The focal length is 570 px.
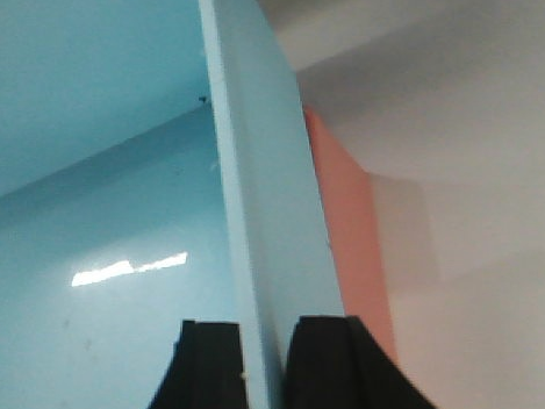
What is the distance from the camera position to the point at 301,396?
90 mm

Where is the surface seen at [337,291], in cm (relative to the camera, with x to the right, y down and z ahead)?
(2.3, 3.1, 20.2)

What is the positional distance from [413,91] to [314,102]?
0.087m

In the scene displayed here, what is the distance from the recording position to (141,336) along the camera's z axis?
0.238m

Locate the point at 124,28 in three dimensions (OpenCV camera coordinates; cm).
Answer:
(-5.6, -6.7, 22.0)

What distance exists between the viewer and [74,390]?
0.250m

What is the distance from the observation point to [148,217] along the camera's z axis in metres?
0.261

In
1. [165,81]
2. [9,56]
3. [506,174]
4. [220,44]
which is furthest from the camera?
[506,174]

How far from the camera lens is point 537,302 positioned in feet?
1.138

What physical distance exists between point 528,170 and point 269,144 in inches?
10.48

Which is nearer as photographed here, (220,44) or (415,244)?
(220,44)

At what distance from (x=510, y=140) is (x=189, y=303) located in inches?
10.12

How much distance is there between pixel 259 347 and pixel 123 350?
0.511ft

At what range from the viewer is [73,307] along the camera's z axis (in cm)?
26.0

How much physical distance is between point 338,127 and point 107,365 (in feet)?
0.929

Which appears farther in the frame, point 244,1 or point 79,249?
point 79,249

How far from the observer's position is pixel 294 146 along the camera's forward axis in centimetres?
19.6

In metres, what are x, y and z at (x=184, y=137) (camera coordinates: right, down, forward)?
(-0.043, -0.032, 0.279)

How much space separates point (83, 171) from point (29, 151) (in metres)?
0.030

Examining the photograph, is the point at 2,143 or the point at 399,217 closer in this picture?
the point at 2,143

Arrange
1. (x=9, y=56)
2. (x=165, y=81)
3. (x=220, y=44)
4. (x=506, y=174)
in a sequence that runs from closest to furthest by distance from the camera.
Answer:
(x=220, y=44) < (x=9, y=56) < (x=165, y=81) < (x=506, y=174)

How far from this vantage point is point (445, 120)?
413mm

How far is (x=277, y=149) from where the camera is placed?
17.1 cm
